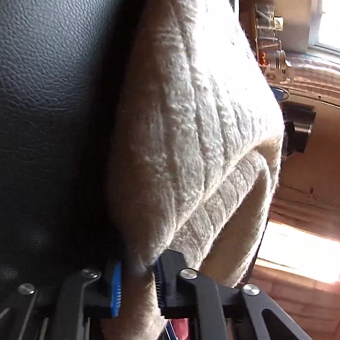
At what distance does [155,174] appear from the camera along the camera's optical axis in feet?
0.310

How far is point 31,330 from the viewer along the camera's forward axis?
0.043 meters

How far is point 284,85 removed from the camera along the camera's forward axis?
126.7cm

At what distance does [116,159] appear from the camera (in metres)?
0.099

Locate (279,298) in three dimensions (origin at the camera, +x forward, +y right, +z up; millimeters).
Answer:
(2249, 1668, -1781)

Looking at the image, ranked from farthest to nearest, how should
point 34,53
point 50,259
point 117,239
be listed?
point 117,239 → point 50,259 → point 34,53

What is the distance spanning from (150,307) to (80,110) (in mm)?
114

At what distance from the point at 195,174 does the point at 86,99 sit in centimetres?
6.4

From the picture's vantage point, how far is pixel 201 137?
0.105 m

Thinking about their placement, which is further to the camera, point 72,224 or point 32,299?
point 72,224

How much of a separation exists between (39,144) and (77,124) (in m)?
0.021

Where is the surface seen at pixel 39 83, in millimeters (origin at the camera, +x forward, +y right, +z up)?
(62, -48, 34)

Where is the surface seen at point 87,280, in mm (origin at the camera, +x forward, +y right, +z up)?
(74, -33, -47)

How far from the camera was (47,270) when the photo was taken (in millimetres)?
80

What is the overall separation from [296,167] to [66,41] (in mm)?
2965

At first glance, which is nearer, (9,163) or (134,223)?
(9,163)

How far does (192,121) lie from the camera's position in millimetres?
102

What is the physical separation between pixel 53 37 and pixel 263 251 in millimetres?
3064

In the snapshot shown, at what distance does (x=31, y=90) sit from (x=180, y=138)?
0.069 m

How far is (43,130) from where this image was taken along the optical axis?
70mm

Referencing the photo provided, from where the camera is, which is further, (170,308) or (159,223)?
(159,223)

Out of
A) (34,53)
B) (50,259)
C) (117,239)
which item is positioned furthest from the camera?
(117,239)

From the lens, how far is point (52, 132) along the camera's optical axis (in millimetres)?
74
